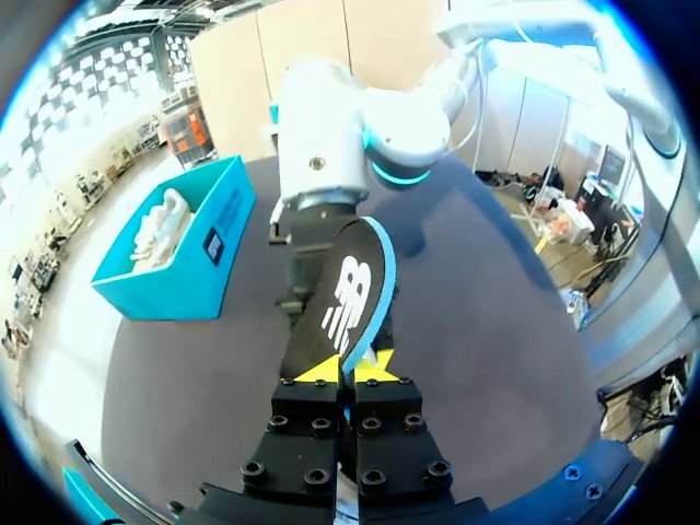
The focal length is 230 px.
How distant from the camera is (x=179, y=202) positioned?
17.80 inches

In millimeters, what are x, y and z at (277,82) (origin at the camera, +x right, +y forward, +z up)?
(-630, 1498, 1656)

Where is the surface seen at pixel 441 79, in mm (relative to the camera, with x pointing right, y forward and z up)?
(161, 274, 325)

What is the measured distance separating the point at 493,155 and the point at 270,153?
6.821 ft

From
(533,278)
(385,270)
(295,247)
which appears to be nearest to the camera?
(385,270)

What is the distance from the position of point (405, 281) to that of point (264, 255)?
0.270 metres

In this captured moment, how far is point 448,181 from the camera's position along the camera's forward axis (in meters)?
0.560

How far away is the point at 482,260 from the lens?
1.250ft

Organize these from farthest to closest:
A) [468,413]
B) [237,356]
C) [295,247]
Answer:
[237,356] > [468,413] > [295,247]

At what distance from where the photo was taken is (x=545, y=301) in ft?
1.013

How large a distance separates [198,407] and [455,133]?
90.17 inches

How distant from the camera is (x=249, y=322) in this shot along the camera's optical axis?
0.342m

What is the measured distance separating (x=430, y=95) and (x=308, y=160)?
25.4 cm

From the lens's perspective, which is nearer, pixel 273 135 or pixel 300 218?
pixel 300 218

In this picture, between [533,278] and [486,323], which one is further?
[533,278]

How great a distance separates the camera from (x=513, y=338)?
0.281 metres

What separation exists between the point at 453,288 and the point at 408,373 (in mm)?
161

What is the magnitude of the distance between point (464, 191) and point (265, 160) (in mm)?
685

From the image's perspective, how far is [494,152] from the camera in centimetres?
176.1

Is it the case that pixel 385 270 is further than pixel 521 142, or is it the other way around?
pixel 521 142

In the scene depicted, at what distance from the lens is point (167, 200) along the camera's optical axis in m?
0.439

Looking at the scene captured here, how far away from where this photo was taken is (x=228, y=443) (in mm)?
216

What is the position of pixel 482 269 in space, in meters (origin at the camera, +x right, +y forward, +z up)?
(0.244, 0.369, -0.003)
